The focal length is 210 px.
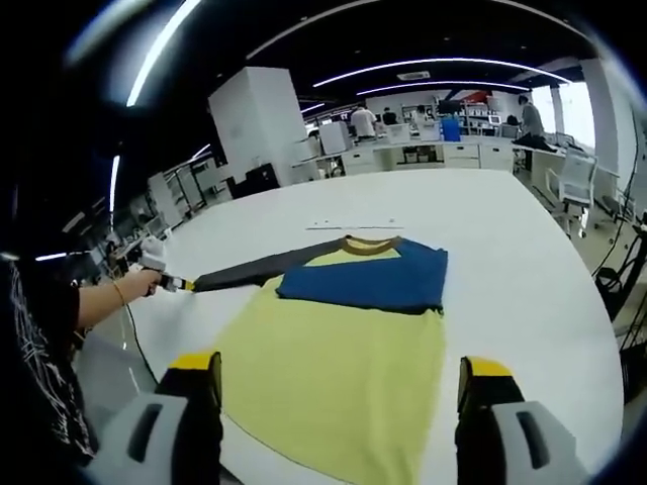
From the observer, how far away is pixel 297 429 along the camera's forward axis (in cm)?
18.0

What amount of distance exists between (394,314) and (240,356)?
247 millimetres

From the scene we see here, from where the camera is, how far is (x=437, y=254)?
36.6 cm

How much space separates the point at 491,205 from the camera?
47.6cm

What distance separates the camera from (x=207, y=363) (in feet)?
0.272

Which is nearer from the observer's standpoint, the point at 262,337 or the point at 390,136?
the point at 262,337

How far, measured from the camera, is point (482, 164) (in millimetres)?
1647

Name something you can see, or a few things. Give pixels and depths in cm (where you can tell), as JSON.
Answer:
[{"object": "blue chest band", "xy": [368, 278]}, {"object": "tan collar", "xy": [370, 244], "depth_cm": 46.1}]

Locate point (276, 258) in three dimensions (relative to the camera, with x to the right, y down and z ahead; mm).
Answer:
(-148, -3, 521)

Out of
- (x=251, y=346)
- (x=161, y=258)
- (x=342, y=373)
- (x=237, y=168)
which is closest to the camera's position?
(x=342, y=373)

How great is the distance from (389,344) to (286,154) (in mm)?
3125

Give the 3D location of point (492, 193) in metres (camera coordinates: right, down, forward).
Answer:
(0.517, -0.217, 0.538)

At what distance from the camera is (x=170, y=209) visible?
14.992ft

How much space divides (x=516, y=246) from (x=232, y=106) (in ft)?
11.795

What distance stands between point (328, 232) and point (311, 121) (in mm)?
6244

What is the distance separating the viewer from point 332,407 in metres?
0.199

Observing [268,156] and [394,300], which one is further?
[268,156]

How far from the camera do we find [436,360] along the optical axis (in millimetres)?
212
